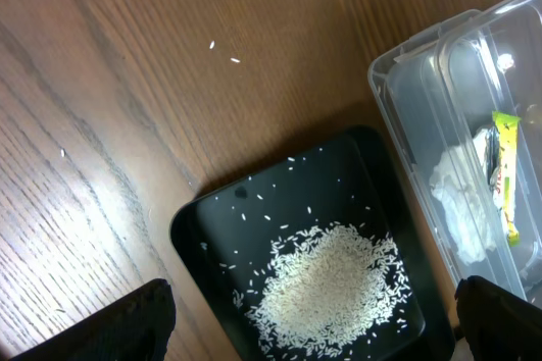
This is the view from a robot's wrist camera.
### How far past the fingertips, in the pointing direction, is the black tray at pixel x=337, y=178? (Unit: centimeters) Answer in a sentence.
The gripper's remaining advance to be level with the black tray is 21.6cm.

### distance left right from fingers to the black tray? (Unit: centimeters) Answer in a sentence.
Lining my fingers up with the black tray takes a sideways move of 2.3cm to the right.

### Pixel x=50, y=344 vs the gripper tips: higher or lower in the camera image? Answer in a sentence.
In the camera image, pixel x=50, y=344 appears lower than the gripper tips.

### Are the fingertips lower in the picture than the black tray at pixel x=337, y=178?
Yes.

